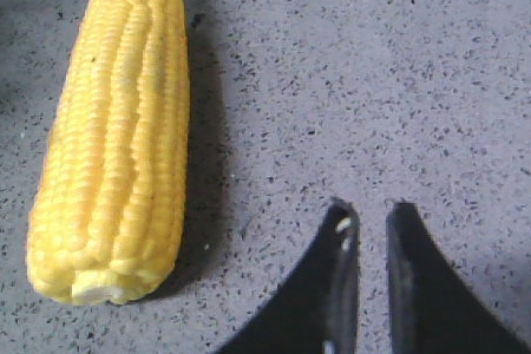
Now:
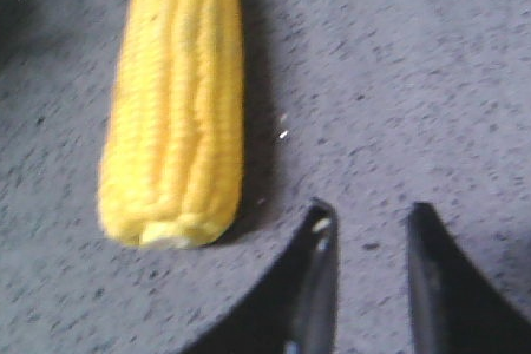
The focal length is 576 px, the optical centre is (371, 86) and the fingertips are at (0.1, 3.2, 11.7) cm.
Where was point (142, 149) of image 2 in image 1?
[72, 192]
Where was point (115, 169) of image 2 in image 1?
[43, 216]
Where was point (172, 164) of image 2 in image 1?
[103, 206]
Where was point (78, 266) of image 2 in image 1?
[11, 331]
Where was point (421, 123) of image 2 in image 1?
[373, 154]
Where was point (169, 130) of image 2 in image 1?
[102, 171]
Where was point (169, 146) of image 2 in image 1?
[100, 188]
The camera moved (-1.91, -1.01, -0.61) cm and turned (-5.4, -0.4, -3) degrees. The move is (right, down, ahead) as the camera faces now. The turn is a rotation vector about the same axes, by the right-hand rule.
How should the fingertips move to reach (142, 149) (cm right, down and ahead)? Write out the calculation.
In image 1: (72, 192)
Lens distortion: small
Without the rotation = (72, 192) rotated by (5.4, 0.4, 3) degrees = (77, 121)
Parallax in x = 77 - 142 = -65 px
Pixels from centre = 77 - 371 = -294 px
Depth = (focal length × move right - pixels from centre × move ahead) / parallax = (576 × (-1.91) - (-294) × (-0.61)) / (-65) = (-1100.16 - 179.34) / (-65) = -1279.5 / (-65) = 19.7 cm
Right of the camera = (x - centre x) × depth / focal length = (142 - 371) × 19.7 / 576 = -7.8 cm
Down from the camera = (y - centre y) × depth / focal length = (149 - 86) × 19.7 / 576 = 2.2 cm
Offset = (right, down, depth) - fingertips = (-7.8, 2.2, 19.7) - (0.1, 3.2, 11.7) = (-7.9, -1.0, 8.0) cm
Between the fingers? no
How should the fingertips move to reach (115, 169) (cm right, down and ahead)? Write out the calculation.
In image 1: (43, 216)
Lens distortion: small
Without the rotation = (43, 216) rotated by (5.4, 0.4, 3) degrees = (48, 143)
Parallax in x = 48 - 115 = -67 px
Pixels from centre = 48 - 371 = -323 px
Depth = (focal length × move right - pixels from centre × move ahead) / parallax = (576 × (-1.91) - (-323) × (-0.61)) / (-67) = (-1100.16 - 197.03) / (-67) = -1297.19 / (-67) = 19.4 cm
Right of the camera = (x - centre x) × depth / focal length = (115 - 371) × 19.4 / 576 = -8.6 cm
Down from the camera = (y - centre y) × depth / focal length = (169 - 86) × 19.4 / 576 = 2.8 cm
Offset = (right, down, depth) - fingertips = (-8.6, 2.8, 19.4) - (0.1, 3.2, 11.7) = (-8.7, -0.4, 7.7) cm
Between the fingers? no
